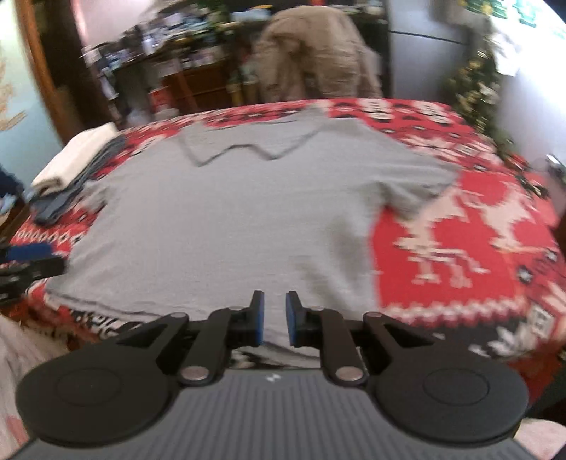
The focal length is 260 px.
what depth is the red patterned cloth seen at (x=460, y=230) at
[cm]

22.5 cm.

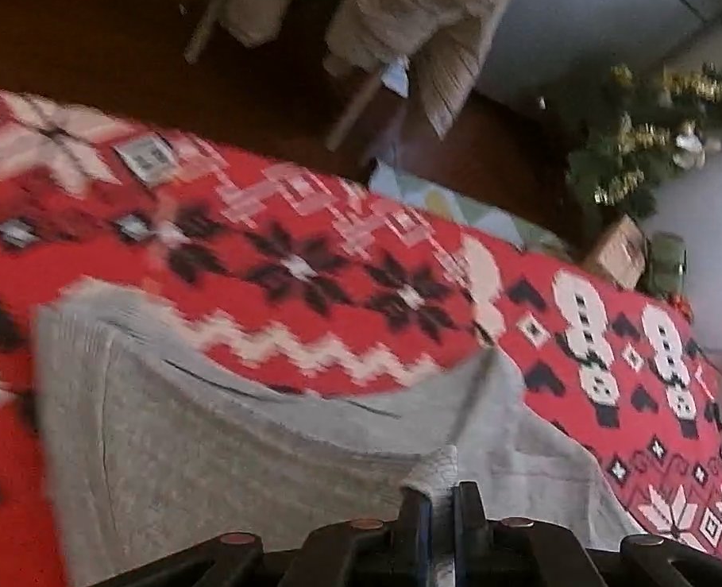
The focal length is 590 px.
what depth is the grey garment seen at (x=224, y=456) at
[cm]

26.4 cm.

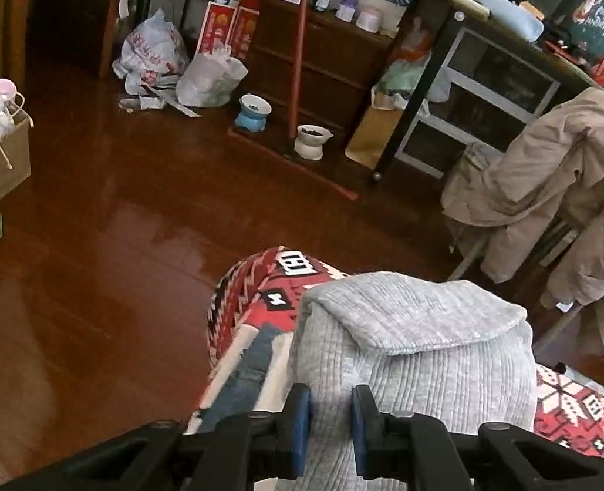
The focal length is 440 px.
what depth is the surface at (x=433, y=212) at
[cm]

159.7 cm.

